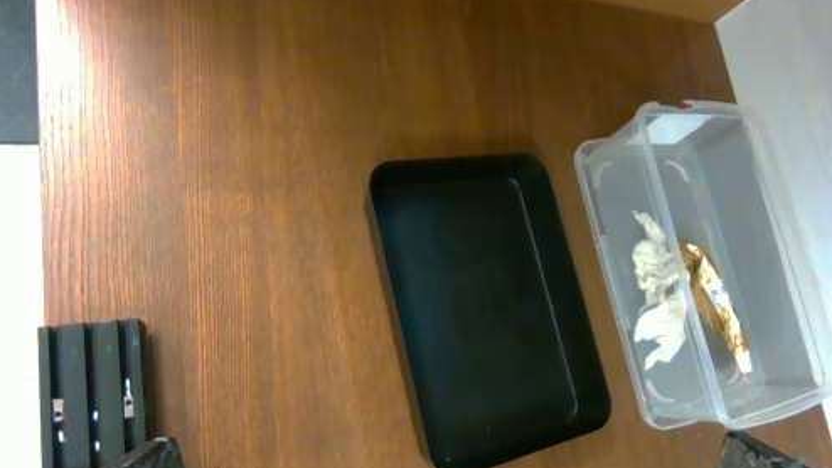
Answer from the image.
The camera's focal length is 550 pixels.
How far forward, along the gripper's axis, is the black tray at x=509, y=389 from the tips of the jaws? 13.2 in
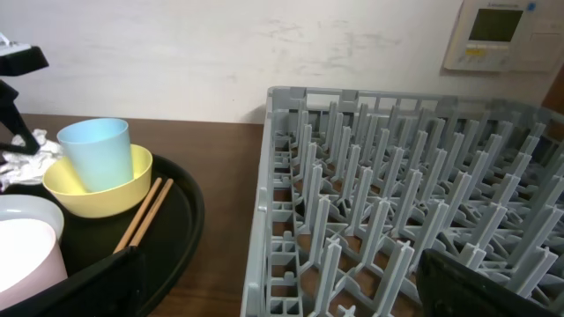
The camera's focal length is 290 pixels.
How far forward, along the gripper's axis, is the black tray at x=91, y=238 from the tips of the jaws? 7.0 in
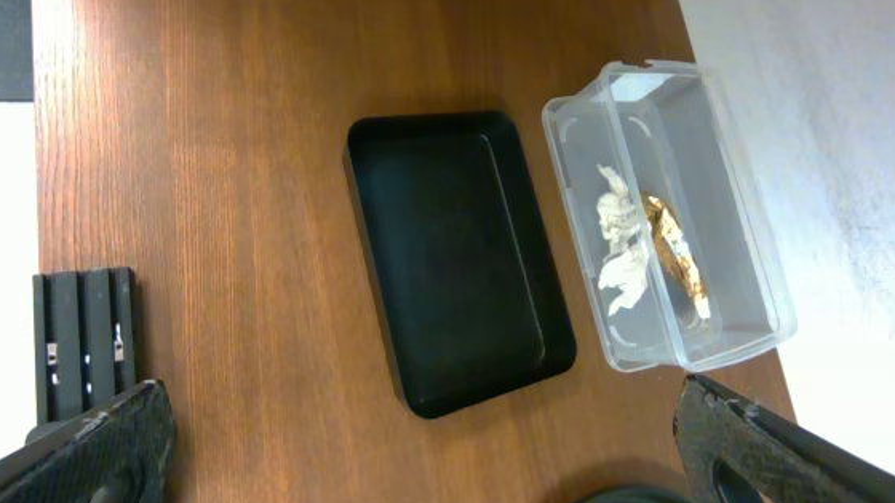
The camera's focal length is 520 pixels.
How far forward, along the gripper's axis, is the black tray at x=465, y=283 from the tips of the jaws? 14.3 in
